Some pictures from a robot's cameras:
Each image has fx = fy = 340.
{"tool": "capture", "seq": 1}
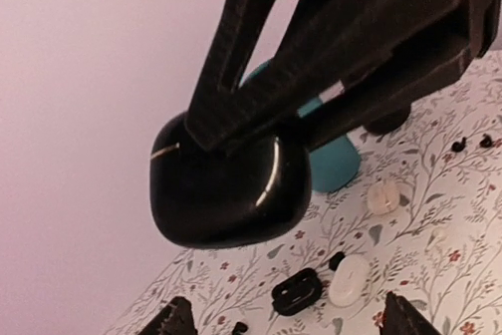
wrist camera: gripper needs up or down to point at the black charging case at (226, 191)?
Up.

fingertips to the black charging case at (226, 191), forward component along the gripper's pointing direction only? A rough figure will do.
Roughly 11 millimetres.

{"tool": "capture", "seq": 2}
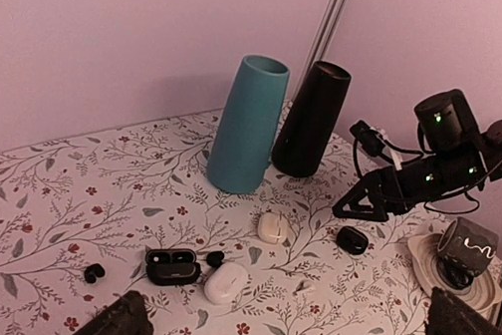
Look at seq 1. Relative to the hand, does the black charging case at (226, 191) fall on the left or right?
Left.

